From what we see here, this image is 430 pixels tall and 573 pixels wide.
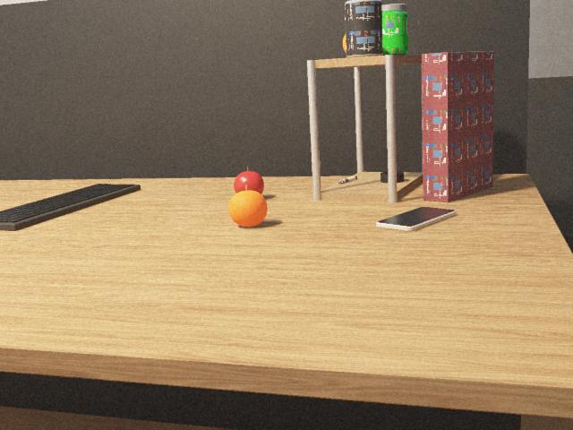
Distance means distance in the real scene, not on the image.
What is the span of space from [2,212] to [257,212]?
0.57 m

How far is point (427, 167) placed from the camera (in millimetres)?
1266

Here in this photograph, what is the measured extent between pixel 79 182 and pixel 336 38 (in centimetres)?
81.8

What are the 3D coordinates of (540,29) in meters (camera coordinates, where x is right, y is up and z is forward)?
(1.698, 1.243, 4.329)

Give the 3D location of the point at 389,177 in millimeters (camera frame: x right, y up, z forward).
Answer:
(203, 73, 1268)

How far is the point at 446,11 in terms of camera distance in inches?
66.83

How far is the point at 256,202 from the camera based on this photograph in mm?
1114

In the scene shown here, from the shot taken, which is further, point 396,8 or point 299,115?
point 299,115

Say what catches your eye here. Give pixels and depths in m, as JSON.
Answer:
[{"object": "keyboard", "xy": [62, 205], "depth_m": 1.359}, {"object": "phone", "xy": [415, 219], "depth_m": 1.093}]

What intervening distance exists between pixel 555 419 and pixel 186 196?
1448 mm

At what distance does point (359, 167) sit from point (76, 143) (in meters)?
0.99

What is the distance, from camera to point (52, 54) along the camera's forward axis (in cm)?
203.2

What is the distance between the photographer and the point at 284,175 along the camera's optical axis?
191.4 cm

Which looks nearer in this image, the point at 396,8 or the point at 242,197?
the point at 242,197

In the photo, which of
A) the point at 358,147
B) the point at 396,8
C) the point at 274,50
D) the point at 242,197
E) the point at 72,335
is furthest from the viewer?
the point at 274,50

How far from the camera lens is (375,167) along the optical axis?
6.025 feet

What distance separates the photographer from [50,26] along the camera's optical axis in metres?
2.01

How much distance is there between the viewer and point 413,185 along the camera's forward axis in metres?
1.43
